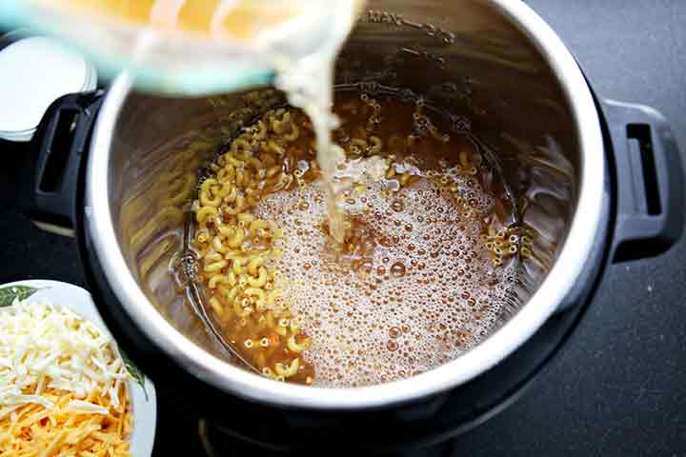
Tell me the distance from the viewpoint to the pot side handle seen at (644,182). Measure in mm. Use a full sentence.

Relative to the camera, the pot side handle seen at (644,182) sits at a depth of 557mm.

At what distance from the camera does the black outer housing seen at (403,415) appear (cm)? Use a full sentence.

The z-distance from the camera to the black outer housing seen at (403,415) is 51.3cm.

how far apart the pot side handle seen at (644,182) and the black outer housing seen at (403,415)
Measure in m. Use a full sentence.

The vector from the pot side handle seen at (644,182) to the black outer housing seen at (403,415) has a length of 0.171m.

